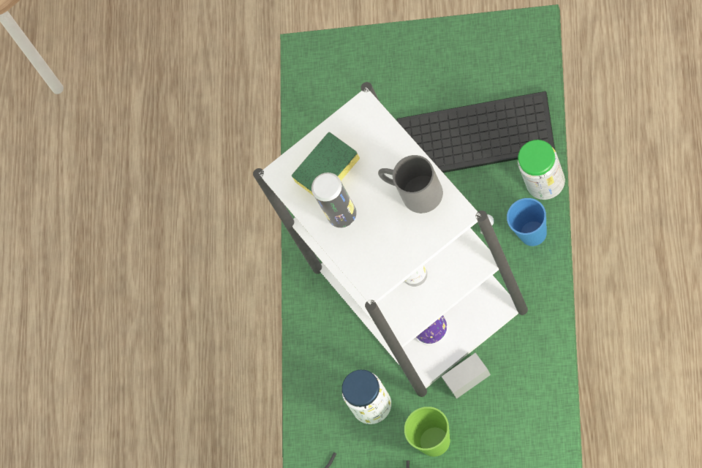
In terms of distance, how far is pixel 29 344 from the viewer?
611.8 centimetres

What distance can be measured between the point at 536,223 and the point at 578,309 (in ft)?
2.590

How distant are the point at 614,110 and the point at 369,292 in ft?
5.159

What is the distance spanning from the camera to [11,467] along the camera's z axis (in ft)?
19.735

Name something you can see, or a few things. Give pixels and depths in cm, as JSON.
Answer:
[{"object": "mug", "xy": [415, 183], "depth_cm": 466.4}, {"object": "block", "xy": [466, 375], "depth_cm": 500.1}]

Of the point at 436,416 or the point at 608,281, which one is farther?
the point at 608,281

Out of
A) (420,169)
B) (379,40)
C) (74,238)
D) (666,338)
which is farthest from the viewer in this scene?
(74,238)

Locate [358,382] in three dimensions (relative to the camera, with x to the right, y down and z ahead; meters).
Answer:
(0.014, 0.278, 4.954)

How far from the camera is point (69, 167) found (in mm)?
6266

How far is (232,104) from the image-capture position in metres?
6.236

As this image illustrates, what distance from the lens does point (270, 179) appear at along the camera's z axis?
15.520 feet

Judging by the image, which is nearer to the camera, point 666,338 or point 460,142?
point 460,142

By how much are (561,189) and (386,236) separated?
1.975ft

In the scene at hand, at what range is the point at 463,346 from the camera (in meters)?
5.050

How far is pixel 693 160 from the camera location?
19.497 ft

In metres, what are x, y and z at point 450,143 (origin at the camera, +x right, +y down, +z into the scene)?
(0.194, -0.177, 5.203)

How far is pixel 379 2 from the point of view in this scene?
625.4cm

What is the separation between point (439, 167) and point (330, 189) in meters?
0.677
